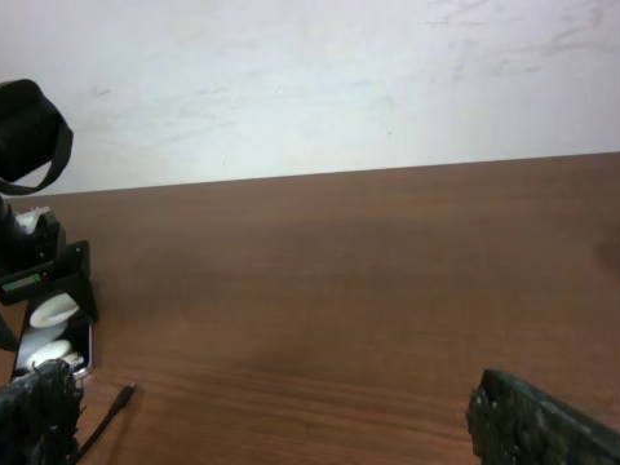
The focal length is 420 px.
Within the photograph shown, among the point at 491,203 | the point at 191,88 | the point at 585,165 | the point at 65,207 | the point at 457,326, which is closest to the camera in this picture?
the point at 457,326

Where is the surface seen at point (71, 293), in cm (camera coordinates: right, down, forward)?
(-21.3, 5.5, 35.8)

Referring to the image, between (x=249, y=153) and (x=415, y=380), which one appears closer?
(x=415, y=380)

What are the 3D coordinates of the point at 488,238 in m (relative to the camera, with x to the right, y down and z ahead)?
(0.178, 0.006, 0.431)

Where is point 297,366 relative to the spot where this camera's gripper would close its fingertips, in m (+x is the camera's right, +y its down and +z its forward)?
(-0.003, 0.069, 0.230)

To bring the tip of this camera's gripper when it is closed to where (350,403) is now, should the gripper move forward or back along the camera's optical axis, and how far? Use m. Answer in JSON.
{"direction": "forward", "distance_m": 0.194}

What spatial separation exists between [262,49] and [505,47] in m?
0.304

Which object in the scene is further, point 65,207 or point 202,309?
point 65,207

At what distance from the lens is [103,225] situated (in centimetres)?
62.4

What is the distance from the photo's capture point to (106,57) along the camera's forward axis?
625 mm

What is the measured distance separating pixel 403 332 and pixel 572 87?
15.39 inches

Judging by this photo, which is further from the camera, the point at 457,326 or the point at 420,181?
the point at 420,181

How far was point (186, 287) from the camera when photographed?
44.3 centimetres

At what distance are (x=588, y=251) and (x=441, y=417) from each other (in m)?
0.226

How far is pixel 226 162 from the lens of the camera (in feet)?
2.214

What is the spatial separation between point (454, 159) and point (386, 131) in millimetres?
100

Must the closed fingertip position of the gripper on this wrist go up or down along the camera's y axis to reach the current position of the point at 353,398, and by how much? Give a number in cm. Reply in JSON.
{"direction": "down", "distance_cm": 8.0}

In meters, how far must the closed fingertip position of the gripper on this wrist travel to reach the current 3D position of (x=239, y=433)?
0.216

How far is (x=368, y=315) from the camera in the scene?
1.186ft

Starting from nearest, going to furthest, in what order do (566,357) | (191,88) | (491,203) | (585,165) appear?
(566,357), (491,203), (585,165), (191,88)

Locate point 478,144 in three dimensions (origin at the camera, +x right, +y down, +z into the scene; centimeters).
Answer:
(22.4, -11.8, 57.5)

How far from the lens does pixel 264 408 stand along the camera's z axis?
0.295 meters

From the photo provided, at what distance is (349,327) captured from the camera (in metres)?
0.353

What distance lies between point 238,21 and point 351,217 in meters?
0.309

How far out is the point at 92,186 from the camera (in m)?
0.766

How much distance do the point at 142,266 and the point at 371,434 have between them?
0.345 m

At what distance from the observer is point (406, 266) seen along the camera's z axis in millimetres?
413
